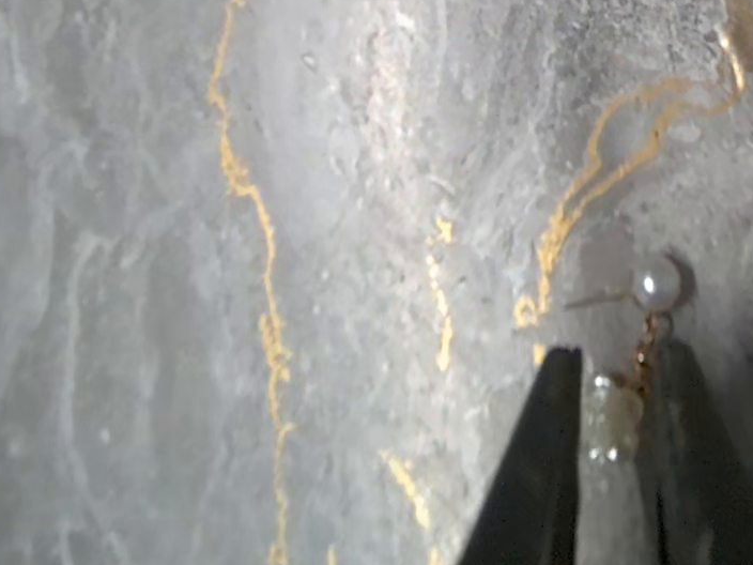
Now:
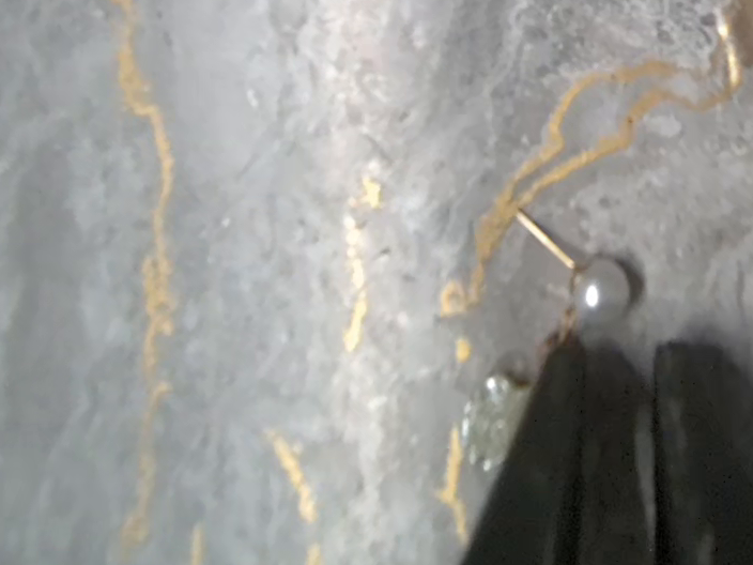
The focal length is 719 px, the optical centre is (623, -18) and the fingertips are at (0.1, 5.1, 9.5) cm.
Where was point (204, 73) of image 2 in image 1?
[293, 150]
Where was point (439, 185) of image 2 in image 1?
[502, 215]
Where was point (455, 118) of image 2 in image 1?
[507, 155]
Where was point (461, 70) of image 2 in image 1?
[507, 113]
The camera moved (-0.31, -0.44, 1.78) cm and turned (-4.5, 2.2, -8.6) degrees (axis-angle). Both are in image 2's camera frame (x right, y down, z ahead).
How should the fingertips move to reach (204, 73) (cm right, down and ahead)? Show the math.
Match in image 1: (293, 150)
Lens distortion: small
With the camera's turn undone = (293, 150) rotated by (4.5, -2.2, 8.6) degrees = (246, 41)
Parallax in x = 246 - 204 = 42 px
Pixels from centre = 246 - 623 = -377 px
Depth = (focal length * move right - pixels from centre * move ahead) / parallax = (719 * (-0.31) - (-377) * 1.78) / 42 = (-222.89 - (-671.06)) / 42 = 448.17 / 42 = 10.7 cm
Right of the camera = (x - centre x) * depth / focal length = (204 - 623) * 10.7 / 719 = -6.2 cm
Down from the camera = (y - centre y) * depth / focal length = (73 - (-18)) * 10.7 / 719 = 1.4 cm
From the fingertips = (right, down, depth) - fingertips = (-6.2, 1.4, 10.7) - (0.1, 5.1, 9.5) = (-6.3, -3.7, 1.2) cm
Would the fingertips close on that exact spot? no
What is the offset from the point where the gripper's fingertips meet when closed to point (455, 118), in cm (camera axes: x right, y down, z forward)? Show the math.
Match in image 1: (507, 155)
Lens distortion: small, but non-square pixels can throw off triangulation
Depth by eye ~ 10.6 cm
Right of the camera = (x - centre x) * depth / focal length = (455 - 623) * 10.6 / 719 = -2.5 cm
Down from the camera = (y - centre y) * depth / focal length = (118 - (-18)) * 10.6 / 719 = 2.0 cm
From the fingertips = (right, down, depth) - fingertips = (-2.5, 2.0, 10.6) - (0.1, 5.1, 9.5) = (-2.6, -3.1, 1.1) cm
Would the fingertips close on that exact spot? no
